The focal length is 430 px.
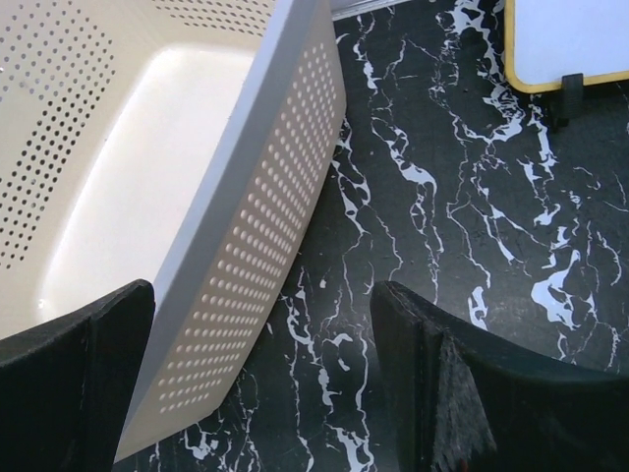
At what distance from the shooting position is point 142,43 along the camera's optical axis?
16.82 inches

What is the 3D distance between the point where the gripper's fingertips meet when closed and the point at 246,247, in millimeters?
111

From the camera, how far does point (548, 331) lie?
0.322 metres

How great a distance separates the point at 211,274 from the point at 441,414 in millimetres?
161

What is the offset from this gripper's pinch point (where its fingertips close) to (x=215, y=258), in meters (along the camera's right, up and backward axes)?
(-0.034, 0.007, -0.076)

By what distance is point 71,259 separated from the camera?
420mm

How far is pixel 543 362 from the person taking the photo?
0.257 ft

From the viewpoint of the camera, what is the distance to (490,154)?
361 mm

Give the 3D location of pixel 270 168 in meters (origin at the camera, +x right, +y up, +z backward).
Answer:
(-0.026, 0.040, -0.253)

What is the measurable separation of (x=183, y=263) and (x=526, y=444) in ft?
0.485

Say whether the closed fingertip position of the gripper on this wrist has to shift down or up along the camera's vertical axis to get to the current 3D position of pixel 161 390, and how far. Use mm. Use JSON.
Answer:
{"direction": "down", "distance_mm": 67}

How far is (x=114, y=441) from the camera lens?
0.363ft

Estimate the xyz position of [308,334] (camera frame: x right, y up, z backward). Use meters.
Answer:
(-0.006, -0.083, -0.357)

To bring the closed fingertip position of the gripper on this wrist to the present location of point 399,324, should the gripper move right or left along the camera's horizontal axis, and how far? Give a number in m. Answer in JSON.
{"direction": "right", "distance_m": 0.042}

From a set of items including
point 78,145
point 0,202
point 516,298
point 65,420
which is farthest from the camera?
point 78,145

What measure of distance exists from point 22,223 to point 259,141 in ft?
1.009

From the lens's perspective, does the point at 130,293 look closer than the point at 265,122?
Yes

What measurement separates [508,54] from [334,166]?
0.159 metres

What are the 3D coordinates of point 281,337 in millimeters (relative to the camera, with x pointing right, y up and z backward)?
(-29, -87, -361)

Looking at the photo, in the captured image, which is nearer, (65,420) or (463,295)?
(65,420)

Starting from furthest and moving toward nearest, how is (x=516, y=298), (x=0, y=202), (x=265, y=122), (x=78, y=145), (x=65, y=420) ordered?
(x=78, y=145) > (x=0, y=202) > (x=516, y=298) > (x=265, y=122) > (x=65, y=420)

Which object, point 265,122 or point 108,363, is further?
point 265,122

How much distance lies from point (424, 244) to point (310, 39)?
0.184 meters

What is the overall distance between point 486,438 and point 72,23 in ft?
1.432

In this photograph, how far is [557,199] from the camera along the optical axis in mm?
342

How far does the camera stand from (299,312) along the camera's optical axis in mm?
363

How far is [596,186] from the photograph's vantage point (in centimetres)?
33.9
